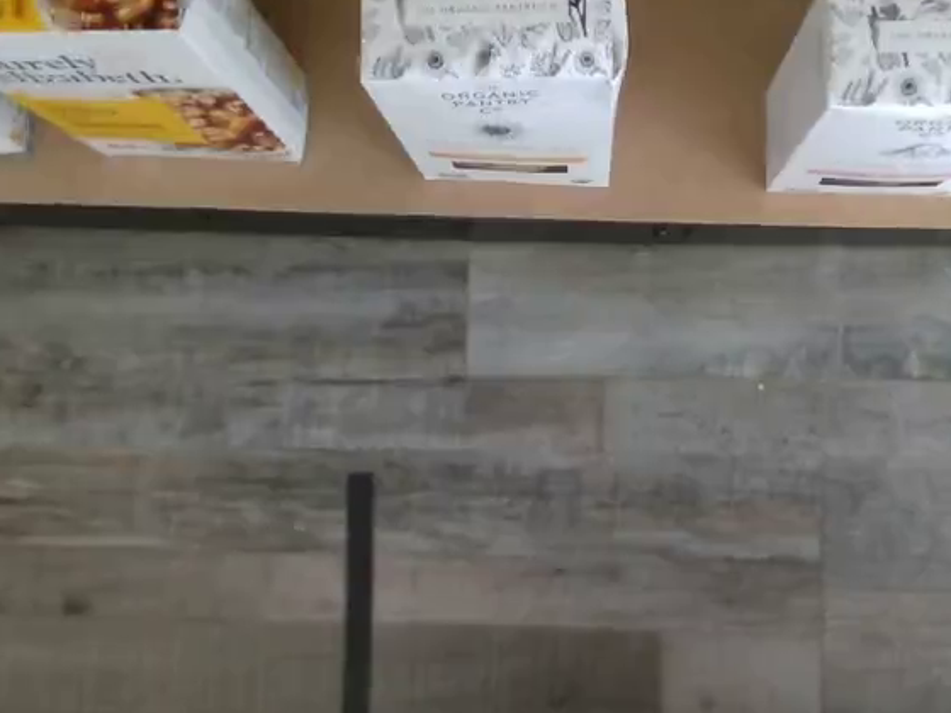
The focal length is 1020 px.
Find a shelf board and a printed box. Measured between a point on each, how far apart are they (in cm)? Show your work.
Shelf board: at (710, 41), depth ≈ 66.4 cm
Printed box: at (496, 55), depth ≈ 47.6 cm
Gap across the image ≈ 14.2 cm
Depth gap = 66.4 − 47.6 = 18.8 cm
Distance = √(gap across the image² + depth gap²) = √(14.2² + 18.8²) = 23.6 cm
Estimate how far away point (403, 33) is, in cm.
47.9
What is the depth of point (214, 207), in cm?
66.6
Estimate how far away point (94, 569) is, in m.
0.718
